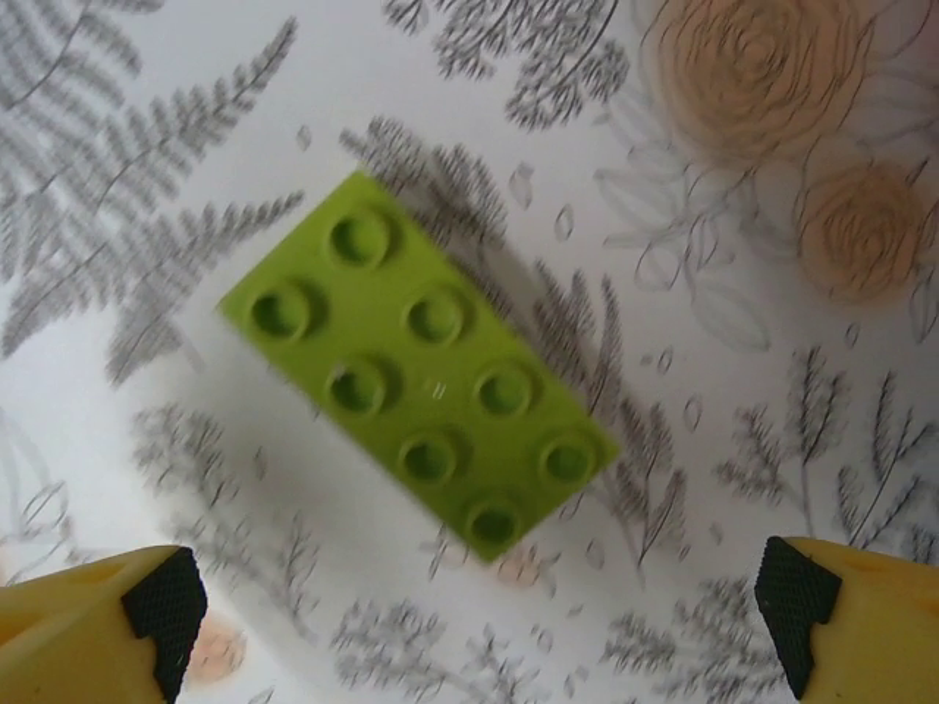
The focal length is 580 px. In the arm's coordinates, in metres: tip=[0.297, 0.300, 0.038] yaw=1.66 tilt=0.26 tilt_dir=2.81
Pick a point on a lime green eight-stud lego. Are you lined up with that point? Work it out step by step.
Lime green eight-stud lego: pixel (418, 382)
Where the gripper would land: (478, 558)
Error right in the picture ≈ -0.009 m
Error up in the picture ≈ 0.031 m
Picture right, in the arm's axes = (cos(yaw), sin(yaw)) = (cos(1.66), sin(1.66)) = (-0.089, 0.996)
Picture up, in the arm's axes = (-sin(yaw), cos(yaw)) = (-0.996, -0.089)
Move = error right · picture right + error up · picture up = -0.009 · (-0.089, 0.996) + 0.031 · (-0.996, -0.089) = (-0.030, -0.012) m
Target = tip + move = (0.297, 0.300) + (-0.030, -0.012) = (0.267, 0.288) m
Length of the move = √((-0.030)² + (-0.012)²) = 0.032 m
Lined up (within 0.02 m)? 0.032 ≥ 0.02, so no
